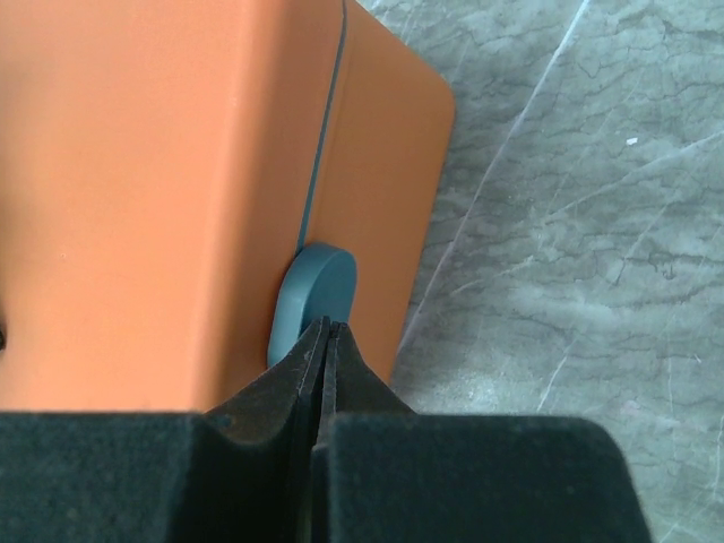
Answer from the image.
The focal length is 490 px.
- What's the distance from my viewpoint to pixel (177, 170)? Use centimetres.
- 13.3 centimetres
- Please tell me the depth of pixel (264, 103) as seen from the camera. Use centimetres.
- 12.4 centimetres
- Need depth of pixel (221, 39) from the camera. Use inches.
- 4.8 inches
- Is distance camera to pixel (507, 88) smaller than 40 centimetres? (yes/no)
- yes
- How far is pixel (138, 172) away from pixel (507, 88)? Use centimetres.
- 18.0 centimetres
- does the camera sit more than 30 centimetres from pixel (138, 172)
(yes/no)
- no
